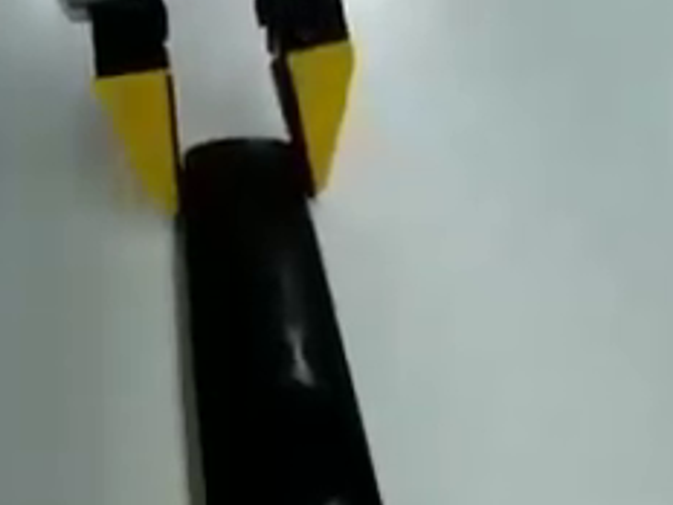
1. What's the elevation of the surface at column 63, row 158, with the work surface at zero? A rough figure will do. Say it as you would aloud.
Zero millimetres
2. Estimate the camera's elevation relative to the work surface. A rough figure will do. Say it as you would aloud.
One hundred thirty-nine millimetres
